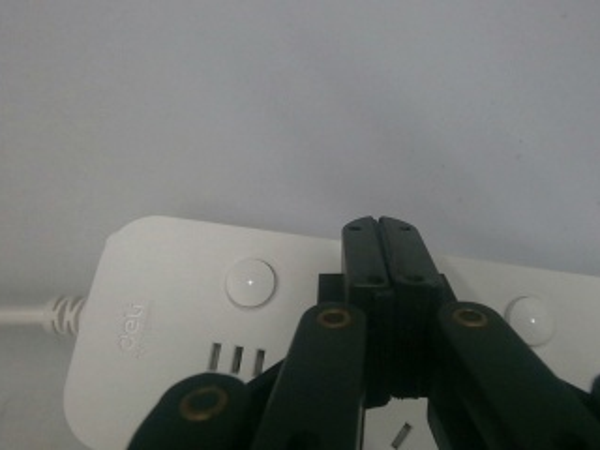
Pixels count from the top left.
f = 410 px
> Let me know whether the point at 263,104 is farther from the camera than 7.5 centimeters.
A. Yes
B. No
A
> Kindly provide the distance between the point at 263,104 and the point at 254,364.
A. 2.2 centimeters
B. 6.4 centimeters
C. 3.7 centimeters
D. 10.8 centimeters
D
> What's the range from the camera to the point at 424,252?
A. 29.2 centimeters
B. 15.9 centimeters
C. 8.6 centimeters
C
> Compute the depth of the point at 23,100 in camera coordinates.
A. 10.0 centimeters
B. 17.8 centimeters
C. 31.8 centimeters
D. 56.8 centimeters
B
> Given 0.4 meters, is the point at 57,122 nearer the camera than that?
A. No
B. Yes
B
